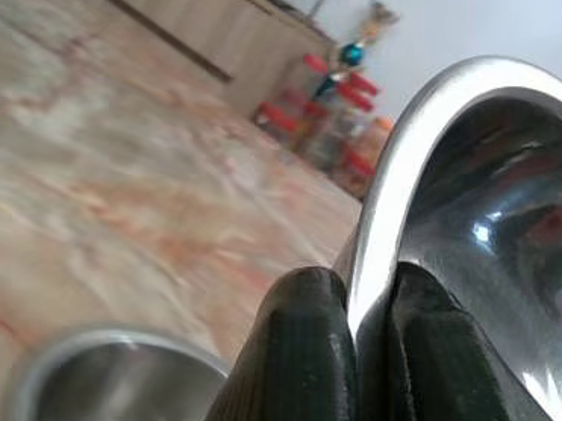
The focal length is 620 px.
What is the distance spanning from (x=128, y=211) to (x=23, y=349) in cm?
19.4

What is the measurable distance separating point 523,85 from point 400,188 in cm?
5.6

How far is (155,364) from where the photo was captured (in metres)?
0.261

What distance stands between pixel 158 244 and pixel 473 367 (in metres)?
0.390

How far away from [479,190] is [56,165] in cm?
36.6

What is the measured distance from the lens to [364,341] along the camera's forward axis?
0.080 metres

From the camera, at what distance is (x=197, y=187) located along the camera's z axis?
592 millimetres

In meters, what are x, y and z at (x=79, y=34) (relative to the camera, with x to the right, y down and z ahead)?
(-0.264, -0.232, 0.839)

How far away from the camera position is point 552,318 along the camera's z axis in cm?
18.2

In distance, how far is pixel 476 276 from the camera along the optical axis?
17.0 centimetres

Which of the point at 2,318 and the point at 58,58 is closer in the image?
the point at 2,318

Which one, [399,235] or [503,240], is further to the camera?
[503,240]

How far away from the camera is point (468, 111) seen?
0.398ft

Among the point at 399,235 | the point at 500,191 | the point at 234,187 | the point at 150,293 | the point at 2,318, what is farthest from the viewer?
the point at 234,187

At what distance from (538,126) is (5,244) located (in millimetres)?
287

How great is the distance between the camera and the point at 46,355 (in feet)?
0.763

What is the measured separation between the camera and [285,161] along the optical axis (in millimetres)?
903

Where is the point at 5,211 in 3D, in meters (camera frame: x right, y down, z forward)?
(-0.160, 0.001, 0.368)

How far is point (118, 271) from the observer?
0.381 m

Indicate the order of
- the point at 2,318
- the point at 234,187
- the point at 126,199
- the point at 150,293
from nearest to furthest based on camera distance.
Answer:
the point at 2,318, the point at 150,293, the point at 126,199, the point at 234,187

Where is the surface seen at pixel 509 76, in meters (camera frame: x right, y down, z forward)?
(0.047, -0.028, 0.127)

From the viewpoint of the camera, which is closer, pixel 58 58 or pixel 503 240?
pixel 503 240

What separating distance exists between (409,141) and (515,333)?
0.104m
